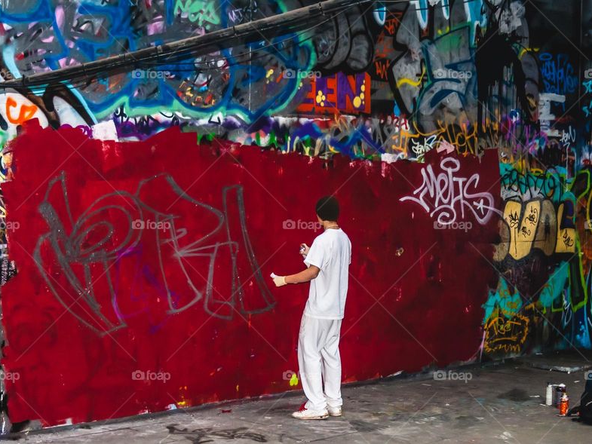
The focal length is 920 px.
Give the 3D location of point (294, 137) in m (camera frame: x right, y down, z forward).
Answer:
(-0.02, -0.85, 9.23)

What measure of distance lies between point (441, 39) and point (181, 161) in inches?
152

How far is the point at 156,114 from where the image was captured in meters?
8.22

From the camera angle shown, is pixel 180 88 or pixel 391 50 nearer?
pixel 180 88

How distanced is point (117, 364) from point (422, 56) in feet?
16.3

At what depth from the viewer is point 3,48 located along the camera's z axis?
7.35m

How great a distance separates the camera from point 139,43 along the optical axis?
320 inches

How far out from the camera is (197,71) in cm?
848

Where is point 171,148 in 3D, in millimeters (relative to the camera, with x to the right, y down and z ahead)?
(-1130, -665, 8318)

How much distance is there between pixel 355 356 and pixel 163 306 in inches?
99.6

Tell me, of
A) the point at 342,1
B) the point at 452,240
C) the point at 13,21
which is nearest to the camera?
the point at 13,21

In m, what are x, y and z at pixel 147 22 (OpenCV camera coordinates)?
(-1.33, -1.79, 8.18)

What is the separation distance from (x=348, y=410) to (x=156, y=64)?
3.66m

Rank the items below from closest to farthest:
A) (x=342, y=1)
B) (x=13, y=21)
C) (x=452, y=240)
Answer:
(x=13, y=21) < (x=342, y=1) < (x=452, y=240)

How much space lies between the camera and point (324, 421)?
8.13 meters

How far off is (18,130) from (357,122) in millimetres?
3789

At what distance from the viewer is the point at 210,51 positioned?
8548 millimetres

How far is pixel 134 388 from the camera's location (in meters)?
8.12

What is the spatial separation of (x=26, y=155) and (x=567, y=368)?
6.93 metres

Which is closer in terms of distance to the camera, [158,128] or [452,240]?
[158,128]

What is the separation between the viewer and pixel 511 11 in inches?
453

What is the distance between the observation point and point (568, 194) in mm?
12395

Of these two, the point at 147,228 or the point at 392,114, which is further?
the point at 392,114
